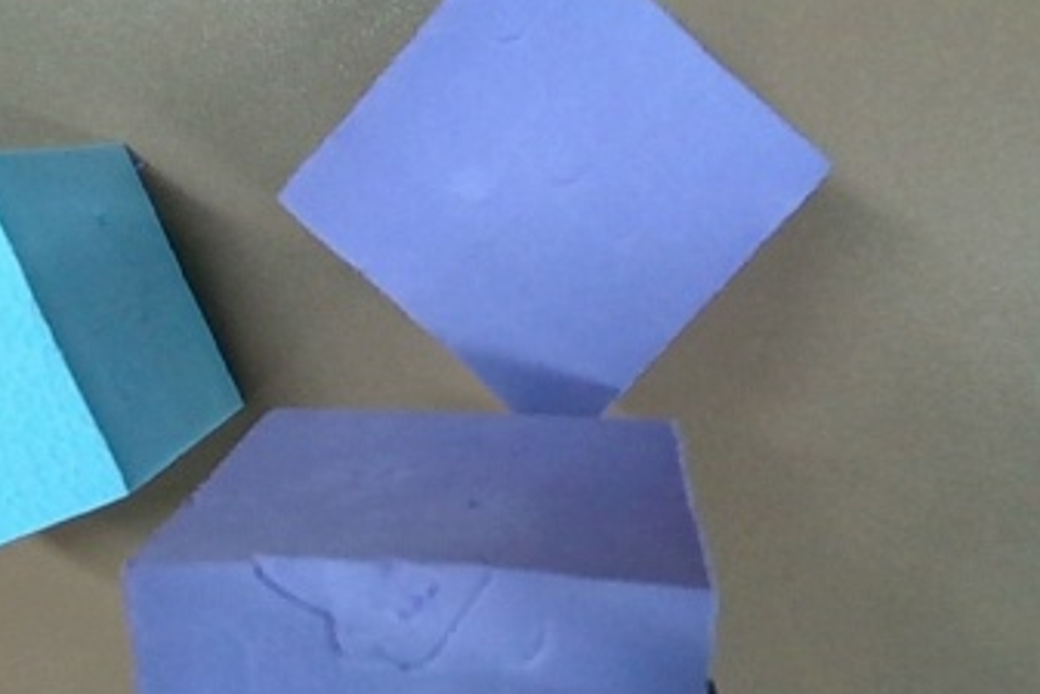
Input: Is the breadth of the purple block located at (553, 174) smaller than 7.6 centimetres?
Output: Yes.
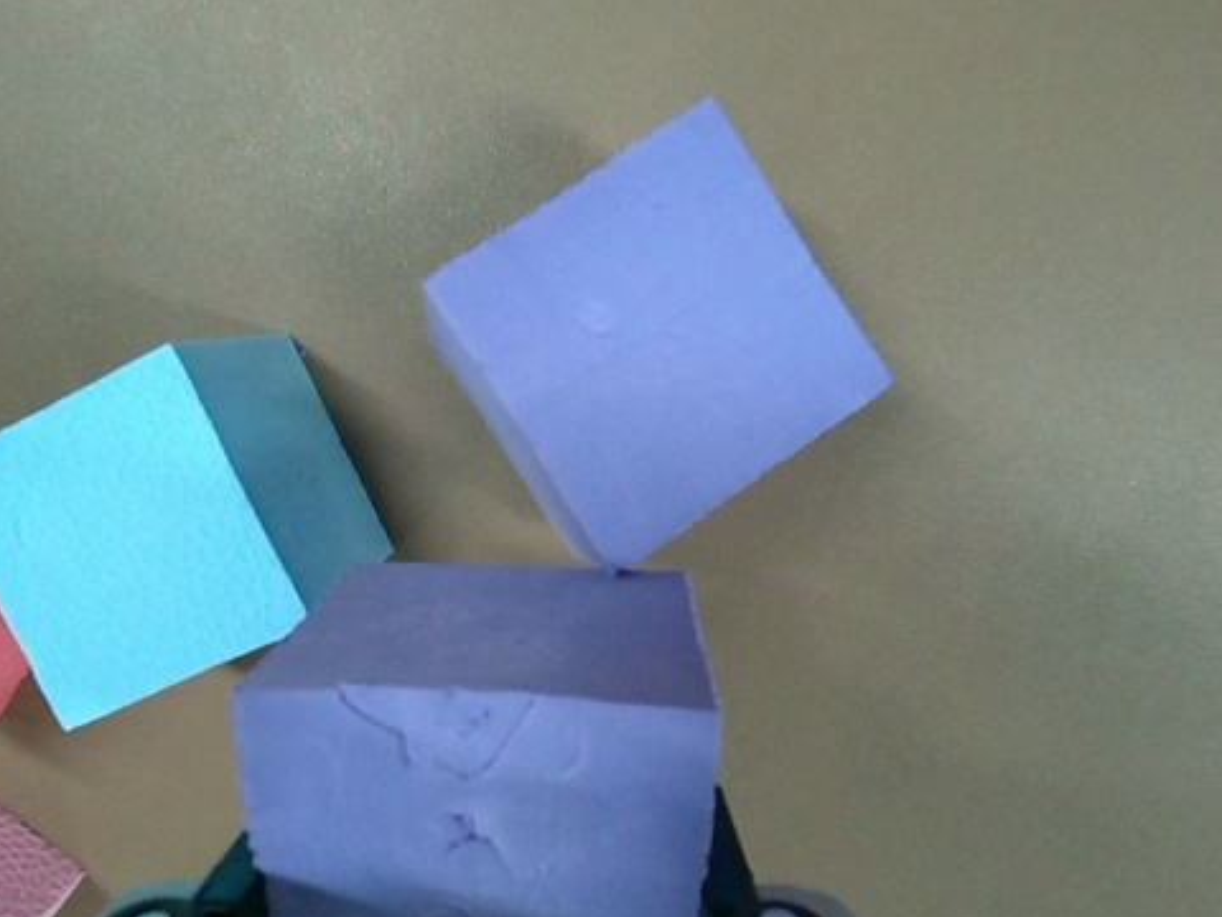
Input: Is the breadth of the blue block located at (156, 526) smaller than 20 centimetres?
Output: Yes.
